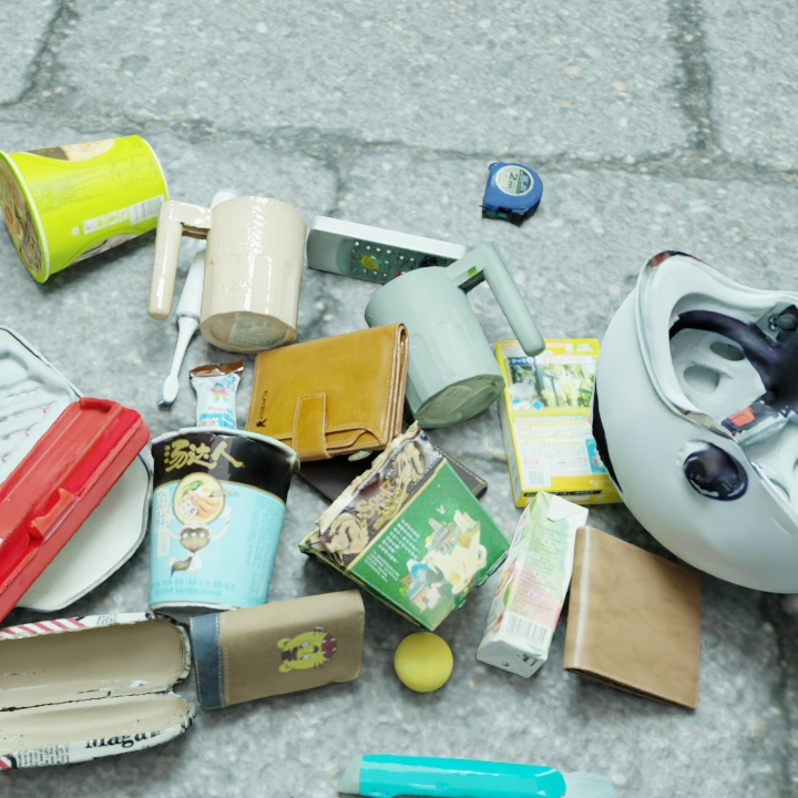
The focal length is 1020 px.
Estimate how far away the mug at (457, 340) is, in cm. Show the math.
Opposite edges: (417, 268), (487, 408)
True size ≈ 12.4 cm
Size in pixels = √((487 − 417)² + (408 − 268)²) = 157 px
Distance from the camera = focal length × true size / size in pixels = 1020 × 12.4 / 157 = 80.6 cm
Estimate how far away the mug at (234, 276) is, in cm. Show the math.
Opposite edges: (152, 275), (301, 275)
True size ≈ 12.2 cm
Size in pixels = 301 − 152 = 149 px
Distance from the camera = focal length × true size / size in pixels = 1020 × 12.2 / 149 = 83.5 cm
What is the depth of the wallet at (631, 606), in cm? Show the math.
Opposite edges: (579, 529), (694, 707)
True size ≈ 14.8 cm
Size in pixels = √((694 − 579)² + (707 − 529)²) = 212 px
Distance from the camera = focal length × true size / size in pixels = 1020 × 14.8 / 212 = 71.2 cm
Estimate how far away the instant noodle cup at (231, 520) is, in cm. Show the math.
Opposite edges: (219, 427), (219, 610)
True size ≈ 12.8 cm
Size in pixels = 610 − 427 = 183 px
Distance from the camera = focal length × true size / size in pixels = 1020 × 12.8 / 183 = 71.3 cm
